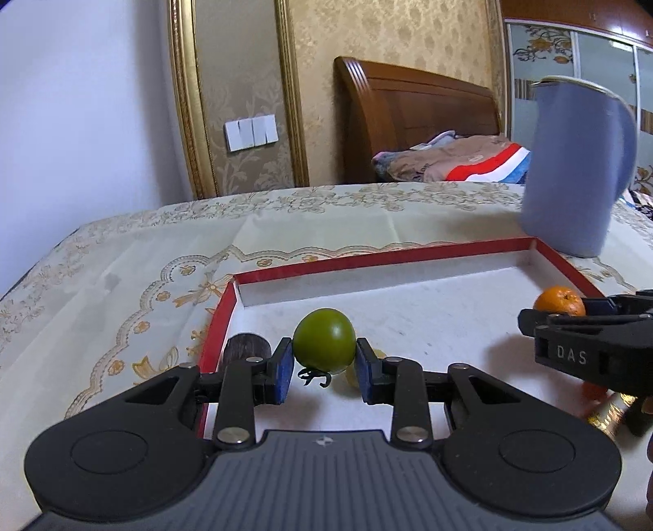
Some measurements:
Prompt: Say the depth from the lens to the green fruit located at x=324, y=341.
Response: 13.7 cm, roughly.

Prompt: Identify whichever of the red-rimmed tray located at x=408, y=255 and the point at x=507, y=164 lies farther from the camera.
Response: That would be the point at x=507, y=164.

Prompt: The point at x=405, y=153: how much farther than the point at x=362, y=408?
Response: 90.0 cm farther.

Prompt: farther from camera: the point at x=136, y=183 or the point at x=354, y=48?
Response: The farther one is the point at x=354, y=48.

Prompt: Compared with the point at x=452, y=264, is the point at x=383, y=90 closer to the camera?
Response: no

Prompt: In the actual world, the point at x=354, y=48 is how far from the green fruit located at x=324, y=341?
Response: Roughly 132.0 cm in a straight line.

